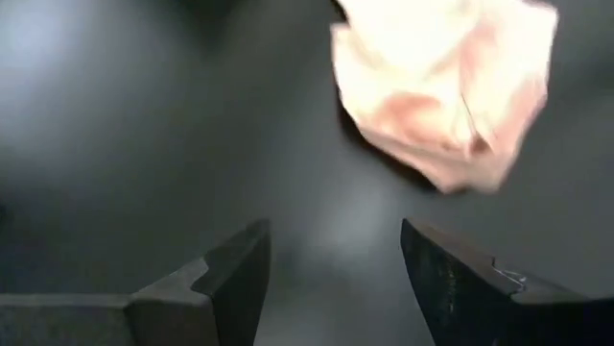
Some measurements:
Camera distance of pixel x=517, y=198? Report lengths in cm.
The range from the camera to pixel x=517, y=198 is 27.6 centimeters.
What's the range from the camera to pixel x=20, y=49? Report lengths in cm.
From the lens, pixel x=20, y=49 is about 26.8 centimeters away.
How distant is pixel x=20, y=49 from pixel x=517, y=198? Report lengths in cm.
As the crow flies, pixel x=517, y=198 to pixel x=20, y=49 is 45.6 centimeters.
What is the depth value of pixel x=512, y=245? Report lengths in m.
The z-distance from the camera to pixel x=512, y=245 is 0.265 meters.
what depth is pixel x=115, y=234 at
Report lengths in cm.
The camera is separated from pixel x=115, y=234 by 24.1 centimeters.
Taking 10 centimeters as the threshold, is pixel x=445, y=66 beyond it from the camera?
yes
